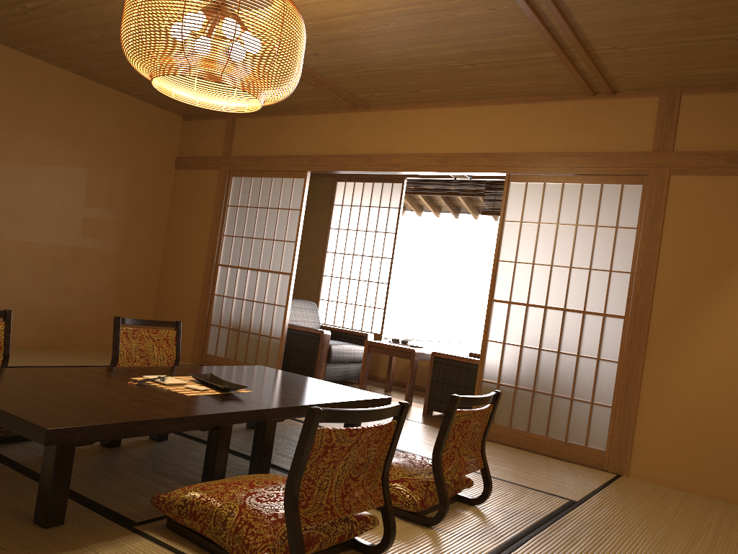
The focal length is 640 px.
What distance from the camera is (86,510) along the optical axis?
88.4 inches

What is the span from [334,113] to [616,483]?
146 inches

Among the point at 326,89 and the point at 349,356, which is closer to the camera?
the point at 326,89

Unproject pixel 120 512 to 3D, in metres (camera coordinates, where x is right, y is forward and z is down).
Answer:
(-0.88, 2.27, 0.79)

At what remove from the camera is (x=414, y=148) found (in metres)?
5.15

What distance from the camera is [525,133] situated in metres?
4.64

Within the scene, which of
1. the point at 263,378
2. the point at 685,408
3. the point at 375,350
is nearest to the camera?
the point at 263,378

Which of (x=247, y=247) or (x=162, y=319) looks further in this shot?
(x=247, y=247)

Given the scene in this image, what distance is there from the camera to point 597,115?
4373mm

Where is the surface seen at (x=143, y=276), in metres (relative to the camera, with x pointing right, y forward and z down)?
(-2.32, 6.57, -0.14)

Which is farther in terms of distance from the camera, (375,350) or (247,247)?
(247,247)

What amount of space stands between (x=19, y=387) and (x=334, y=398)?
1.41 m

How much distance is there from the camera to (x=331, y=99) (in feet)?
17.7

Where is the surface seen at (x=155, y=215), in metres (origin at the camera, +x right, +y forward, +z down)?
(-2.21, 6.61, -0.77)

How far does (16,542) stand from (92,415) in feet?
1.40

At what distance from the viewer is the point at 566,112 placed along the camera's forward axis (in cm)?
449

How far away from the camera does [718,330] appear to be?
12.6 ft

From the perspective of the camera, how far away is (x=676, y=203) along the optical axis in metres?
4.05

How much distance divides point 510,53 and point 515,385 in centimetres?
222

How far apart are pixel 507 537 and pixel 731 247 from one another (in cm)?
240

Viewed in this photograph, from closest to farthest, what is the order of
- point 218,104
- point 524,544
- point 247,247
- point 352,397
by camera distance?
point 524,544 → point 218,104 → point 352,397 → point 247,247

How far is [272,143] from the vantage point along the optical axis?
6.02 meters

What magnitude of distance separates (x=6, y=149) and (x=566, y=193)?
19.2 ft
